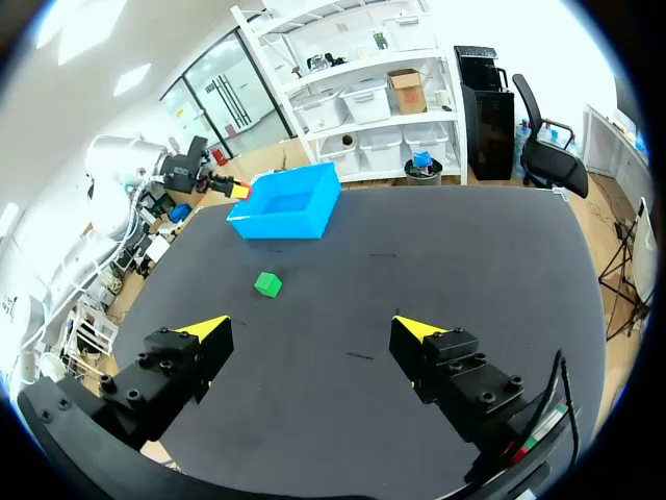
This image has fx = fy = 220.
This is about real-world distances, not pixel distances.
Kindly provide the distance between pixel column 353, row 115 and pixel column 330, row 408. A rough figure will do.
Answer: 141 centimeters
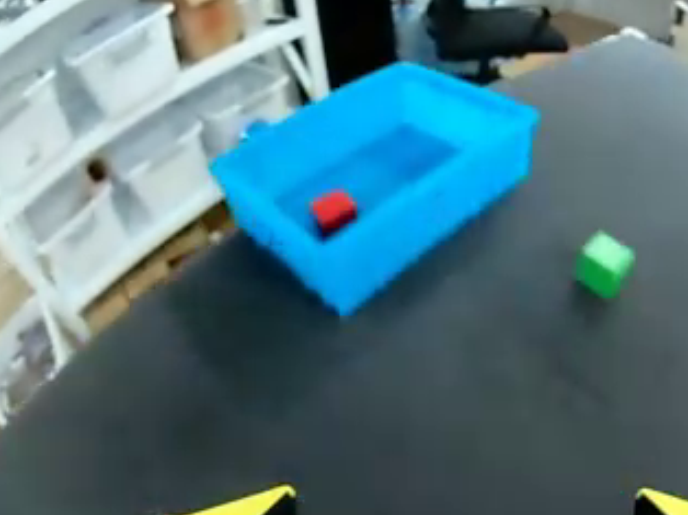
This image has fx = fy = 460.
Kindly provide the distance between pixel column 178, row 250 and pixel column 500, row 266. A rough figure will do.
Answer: 136 centimeters
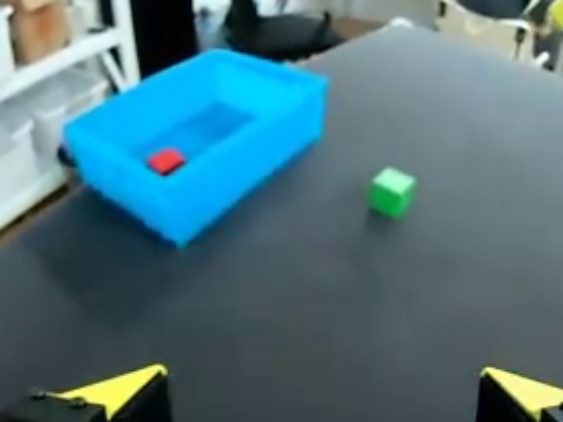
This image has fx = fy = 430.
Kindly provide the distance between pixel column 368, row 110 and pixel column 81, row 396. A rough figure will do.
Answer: 51 centimeters
